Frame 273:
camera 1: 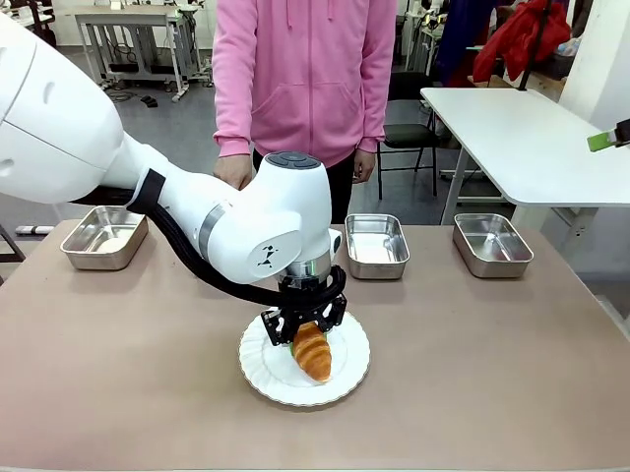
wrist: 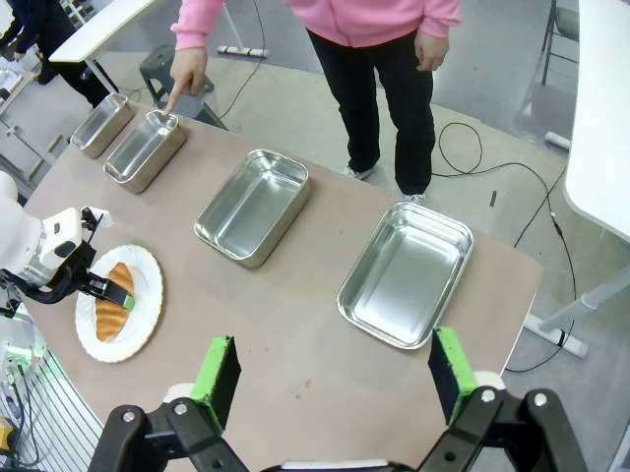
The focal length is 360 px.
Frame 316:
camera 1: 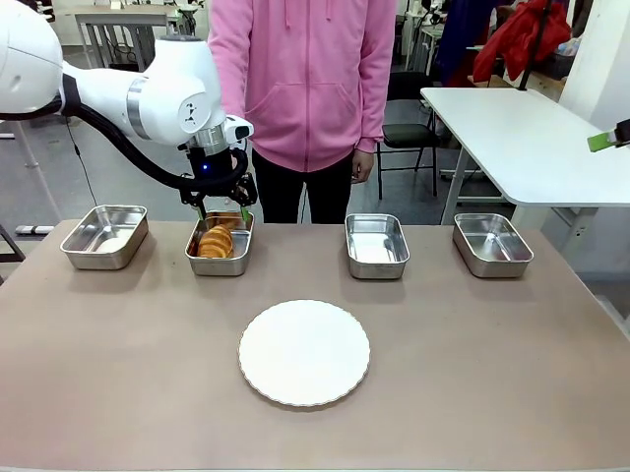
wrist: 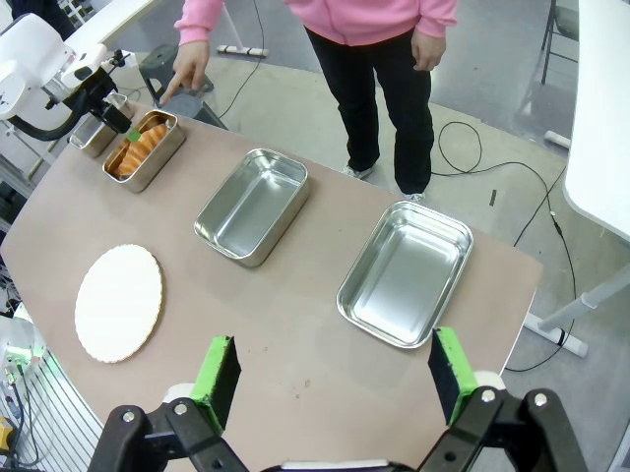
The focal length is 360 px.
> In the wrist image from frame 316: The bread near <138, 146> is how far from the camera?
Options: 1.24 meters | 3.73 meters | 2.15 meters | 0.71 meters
0.71 meters
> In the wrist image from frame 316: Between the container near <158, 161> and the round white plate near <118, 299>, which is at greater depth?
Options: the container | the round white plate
the container
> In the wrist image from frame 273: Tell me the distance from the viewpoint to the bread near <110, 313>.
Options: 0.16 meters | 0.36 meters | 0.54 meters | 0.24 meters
0.54 meters
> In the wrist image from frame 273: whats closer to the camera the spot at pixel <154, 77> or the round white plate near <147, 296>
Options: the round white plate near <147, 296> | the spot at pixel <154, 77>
the round white plate near <147, 296>
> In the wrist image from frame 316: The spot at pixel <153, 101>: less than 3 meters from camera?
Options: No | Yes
Yes
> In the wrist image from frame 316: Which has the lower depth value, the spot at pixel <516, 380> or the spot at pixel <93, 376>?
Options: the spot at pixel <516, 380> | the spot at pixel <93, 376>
the spot at pixel <93, 376>
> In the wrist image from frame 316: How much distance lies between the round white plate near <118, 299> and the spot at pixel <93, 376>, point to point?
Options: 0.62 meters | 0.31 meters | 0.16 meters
0.16 meters
